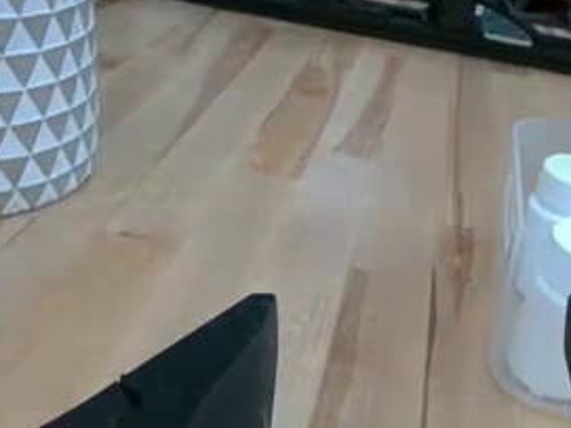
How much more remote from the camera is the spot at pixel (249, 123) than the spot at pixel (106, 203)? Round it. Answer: approximately 11cm
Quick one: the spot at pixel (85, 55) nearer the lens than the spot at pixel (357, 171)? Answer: yes
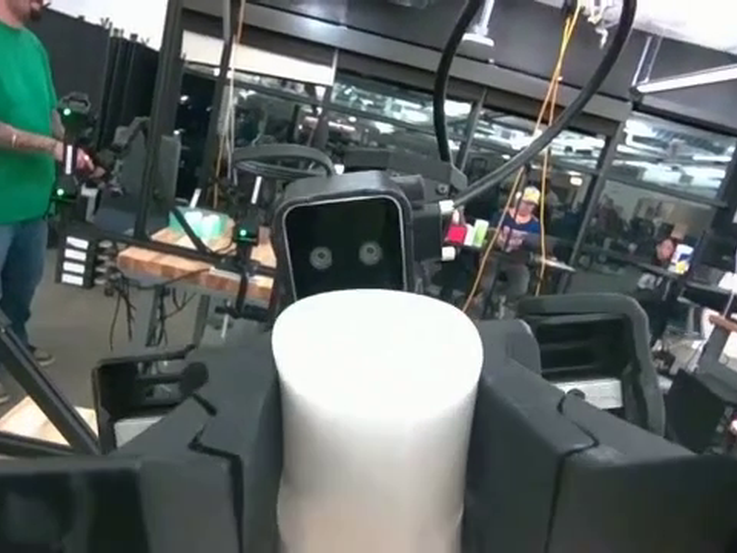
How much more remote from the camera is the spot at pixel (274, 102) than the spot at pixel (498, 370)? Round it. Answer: approximately 472cm
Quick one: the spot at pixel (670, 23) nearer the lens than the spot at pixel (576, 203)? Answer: yes
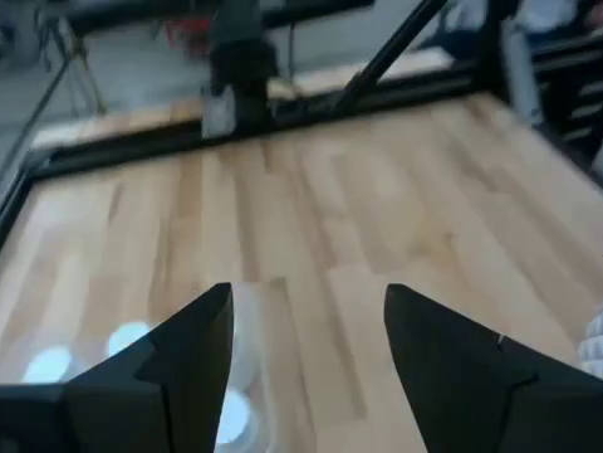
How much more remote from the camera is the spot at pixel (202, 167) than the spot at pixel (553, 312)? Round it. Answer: approximately 23cm
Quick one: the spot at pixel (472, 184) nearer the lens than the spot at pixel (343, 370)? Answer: no
